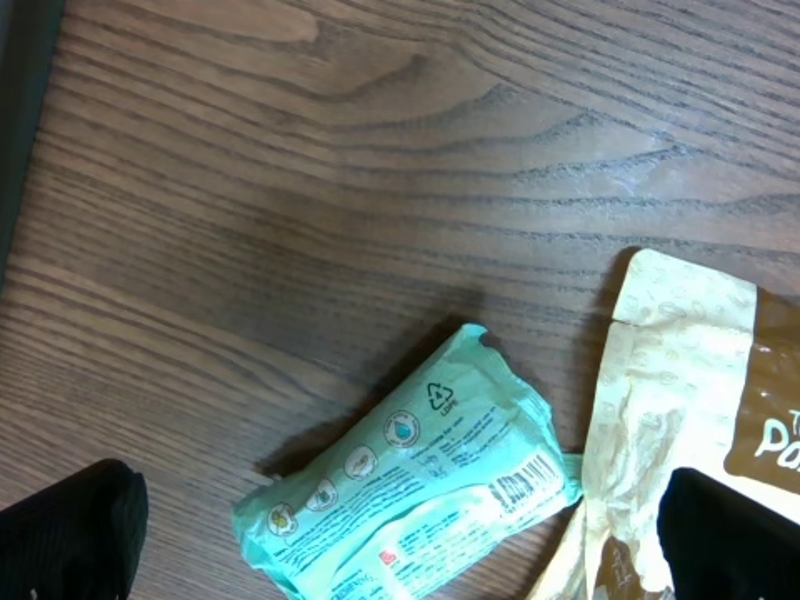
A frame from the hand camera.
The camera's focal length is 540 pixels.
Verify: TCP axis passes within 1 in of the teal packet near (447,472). nope
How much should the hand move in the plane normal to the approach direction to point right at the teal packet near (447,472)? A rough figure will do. It's 2 cm right and 7 cm down in the gripper's frame.
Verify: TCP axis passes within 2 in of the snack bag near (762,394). nope
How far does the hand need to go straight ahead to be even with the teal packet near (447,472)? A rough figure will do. Estimated 8 cm.
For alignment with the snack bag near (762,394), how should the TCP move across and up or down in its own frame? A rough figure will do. To line the gripper up with the snack bag near (762,394) in its own frame, it should move 12 cm right and 3 cm down.
